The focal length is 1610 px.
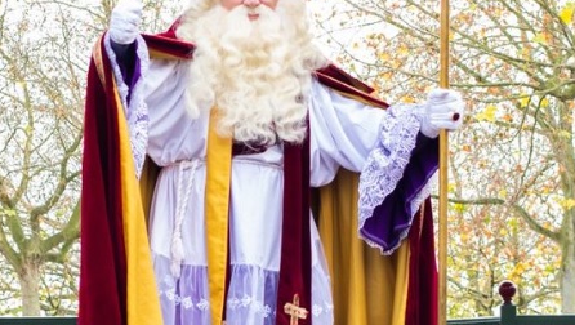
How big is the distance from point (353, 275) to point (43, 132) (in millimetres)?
9646

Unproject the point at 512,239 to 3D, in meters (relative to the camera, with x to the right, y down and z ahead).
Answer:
(2.16, 0.73, 15.42)

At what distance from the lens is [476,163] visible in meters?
14.7

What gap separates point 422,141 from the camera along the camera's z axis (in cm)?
495

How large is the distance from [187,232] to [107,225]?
1.28 feet

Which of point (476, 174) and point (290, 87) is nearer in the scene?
point (290, 87)

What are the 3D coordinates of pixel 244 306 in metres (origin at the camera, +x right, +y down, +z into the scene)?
(-0.13, 0.45, 5.02)

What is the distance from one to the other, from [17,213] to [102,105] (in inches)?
394

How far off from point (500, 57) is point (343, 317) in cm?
913

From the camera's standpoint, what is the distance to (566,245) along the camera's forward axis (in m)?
14.9

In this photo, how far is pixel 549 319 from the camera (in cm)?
763

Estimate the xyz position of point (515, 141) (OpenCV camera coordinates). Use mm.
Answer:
(2141, -200, 15122)

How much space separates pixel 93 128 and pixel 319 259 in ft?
2.83

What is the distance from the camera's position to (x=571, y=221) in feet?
48.9

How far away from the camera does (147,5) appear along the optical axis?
14169 mm

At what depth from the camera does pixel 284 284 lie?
4.99 metres

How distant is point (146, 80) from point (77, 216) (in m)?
9.51

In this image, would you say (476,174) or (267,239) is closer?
(267,239)

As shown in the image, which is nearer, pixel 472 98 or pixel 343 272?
pixel 343 272

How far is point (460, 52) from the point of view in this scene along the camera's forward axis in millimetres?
14728

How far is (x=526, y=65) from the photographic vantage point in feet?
47.9
